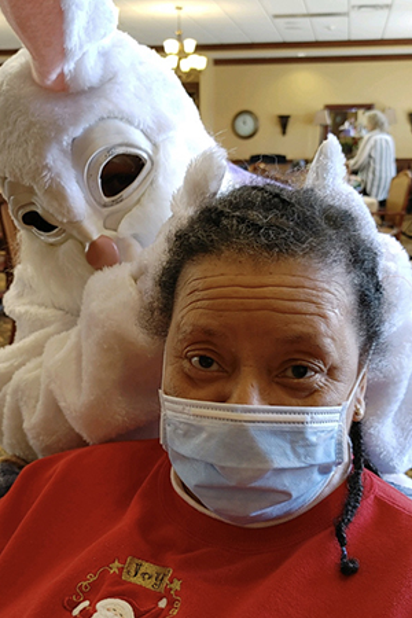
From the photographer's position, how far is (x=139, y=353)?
1258 mm

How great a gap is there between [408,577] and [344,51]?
57.1 feet

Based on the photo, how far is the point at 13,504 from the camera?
121 centimetres

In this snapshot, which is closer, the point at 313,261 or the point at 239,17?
the point at 313,261

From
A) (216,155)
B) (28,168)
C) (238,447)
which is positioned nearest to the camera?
(238,447)

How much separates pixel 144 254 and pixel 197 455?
0.43 meters

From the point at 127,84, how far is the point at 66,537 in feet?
2.56

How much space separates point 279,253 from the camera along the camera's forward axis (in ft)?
3.39

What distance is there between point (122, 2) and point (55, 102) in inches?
434

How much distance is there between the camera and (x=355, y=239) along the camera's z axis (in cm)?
111

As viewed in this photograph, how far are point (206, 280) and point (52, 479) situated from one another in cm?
40

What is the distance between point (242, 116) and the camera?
1851 cm

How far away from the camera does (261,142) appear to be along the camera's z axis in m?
18.8

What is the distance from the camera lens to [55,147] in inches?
54.5

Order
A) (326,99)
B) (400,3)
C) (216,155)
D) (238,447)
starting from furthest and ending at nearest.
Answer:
(326,99) > (400,3) > (216,155) > (238,447)

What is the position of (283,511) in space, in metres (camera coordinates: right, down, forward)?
(0.10, 0.26, 1.02)

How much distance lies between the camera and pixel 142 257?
4.35ft

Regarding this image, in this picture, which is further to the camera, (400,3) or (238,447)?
(400,3)

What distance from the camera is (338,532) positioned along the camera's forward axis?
3.24ft

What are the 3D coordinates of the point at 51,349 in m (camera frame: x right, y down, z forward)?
(-0.27, 0.07, 1.39)

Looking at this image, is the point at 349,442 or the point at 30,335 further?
the point at 30,335

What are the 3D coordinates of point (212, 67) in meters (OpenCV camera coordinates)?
(0.12, -5.14, 18.06)

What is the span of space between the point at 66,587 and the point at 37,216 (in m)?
0.68
